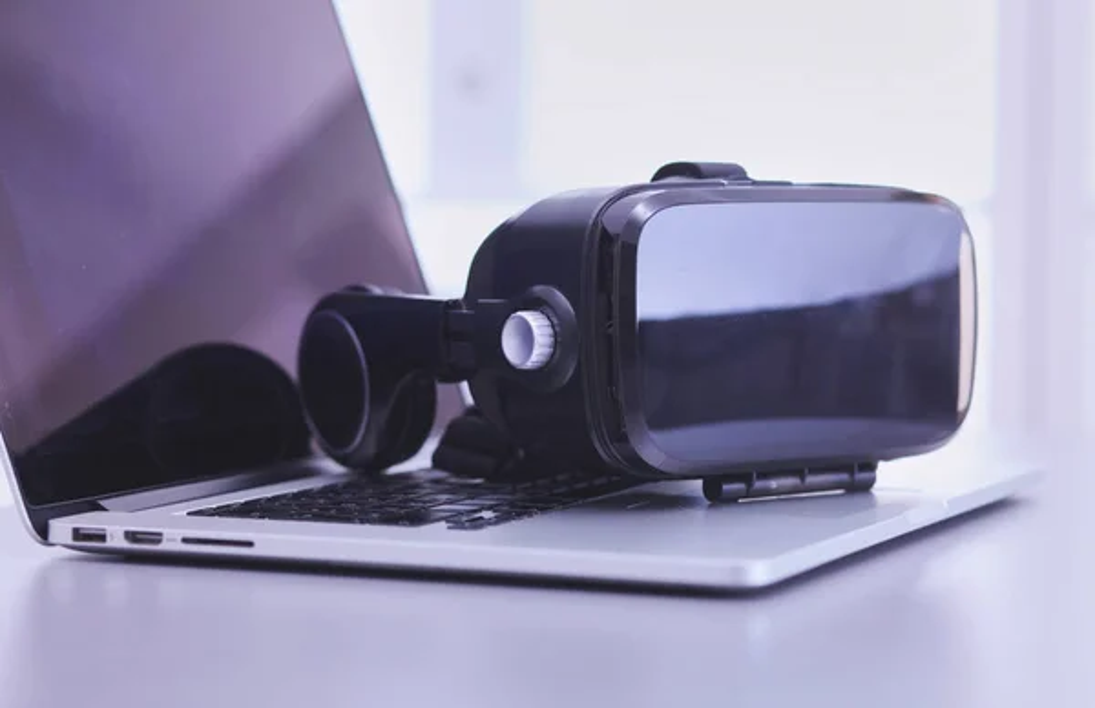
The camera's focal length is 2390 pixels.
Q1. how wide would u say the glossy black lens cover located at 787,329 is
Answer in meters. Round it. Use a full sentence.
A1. To fit around the glossy black lens cover located at 787,329, the fingers should spread 0.17 m.

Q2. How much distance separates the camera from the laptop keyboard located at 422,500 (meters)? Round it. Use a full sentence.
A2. The range from the camera to the laptop keyboard located at 422,500 is 1.09 m.

